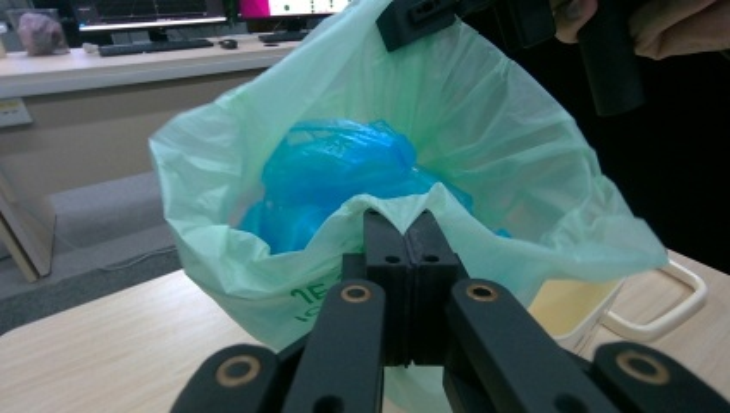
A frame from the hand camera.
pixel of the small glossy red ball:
Not in view
